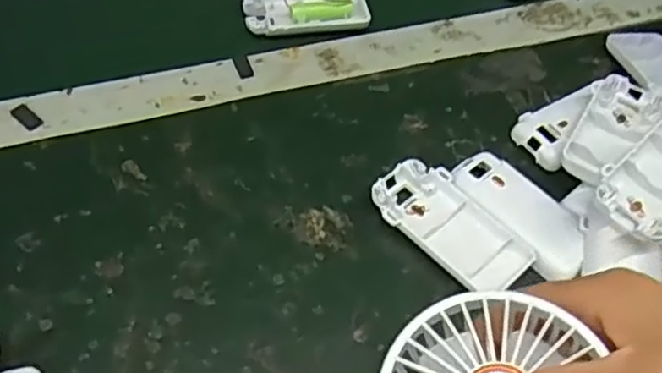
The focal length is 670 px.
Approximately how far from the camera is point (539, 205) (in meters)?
0.408

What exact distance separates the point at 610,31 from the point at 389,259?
287 mm

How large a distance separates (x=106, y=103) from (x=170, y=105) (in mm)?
42

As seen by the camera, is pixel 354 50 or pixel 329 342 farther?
pixel 354 50

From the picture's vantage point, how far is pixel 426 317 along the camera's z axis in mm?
264

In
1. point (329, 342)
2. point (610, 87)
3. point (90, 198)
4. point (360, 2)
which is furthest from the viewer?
point (360, 2)

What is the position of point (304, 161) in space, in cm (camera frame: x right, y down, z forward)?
(-1.7, -1.6, 42.6)

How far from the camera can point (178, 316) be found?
1.160 feet

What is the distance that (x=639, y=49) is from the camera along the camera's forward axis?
51.3 cm

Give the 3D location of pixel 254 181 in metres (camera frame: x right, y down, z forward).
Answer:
(-0.047, -0.003, 0.411)

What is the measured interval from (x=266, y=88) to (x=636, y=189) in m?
0.241

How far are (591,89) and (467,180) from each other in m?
0.119

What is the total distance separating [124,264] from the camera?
370 mm

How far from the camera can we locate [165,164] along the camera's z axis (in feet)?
1.359

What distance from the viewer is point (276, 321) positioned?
1.164 ft

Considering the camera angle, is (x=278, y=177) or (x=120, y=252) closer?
(x=120, y=252)

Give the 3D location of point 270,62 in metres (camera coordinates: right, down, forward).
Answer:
(-0.043, -0.089, 0.478)

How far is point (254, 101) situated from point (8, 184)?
0.162 meters

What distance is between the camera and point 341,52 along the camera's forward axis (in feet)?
1.598

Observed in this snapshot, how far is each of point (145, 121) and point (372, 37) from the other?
7.01 inches

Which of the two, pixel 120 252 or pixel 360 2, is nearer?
pixel 120 252

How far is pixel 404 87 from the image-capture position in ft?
1.551

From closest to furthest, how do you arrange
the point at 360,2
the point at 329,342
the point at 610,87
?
the point at 329,342 → the point at 610,87 → the point at 360,2
